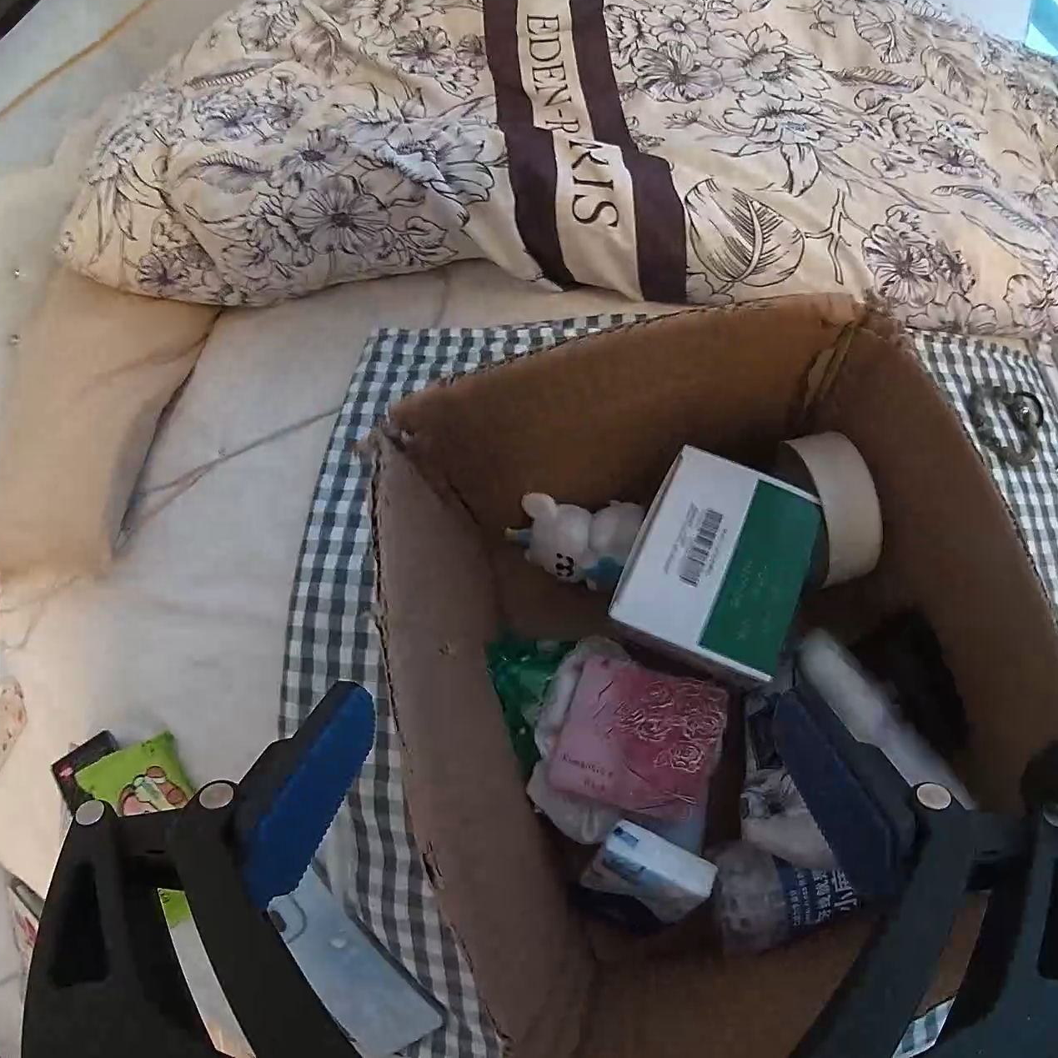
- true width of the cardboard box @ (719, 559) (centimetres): 7.5
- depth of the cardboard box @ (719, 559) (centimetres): 21.4
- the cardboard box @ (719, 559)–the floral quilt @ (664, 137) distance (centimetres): 38.9
